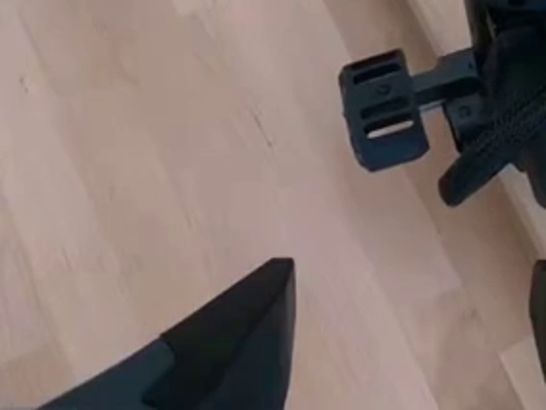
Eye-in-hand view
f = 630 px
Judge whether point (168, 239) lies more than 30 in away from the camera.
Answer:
no
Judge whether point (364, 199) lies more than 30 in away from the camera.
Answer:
no
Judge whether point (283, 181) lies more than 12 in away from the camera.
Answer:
yes
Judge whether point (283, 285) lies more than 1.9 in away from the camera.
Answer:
yes
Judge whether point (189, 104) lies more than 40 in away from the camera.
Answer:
no
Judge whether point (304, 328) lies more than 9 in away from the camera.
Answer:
yes
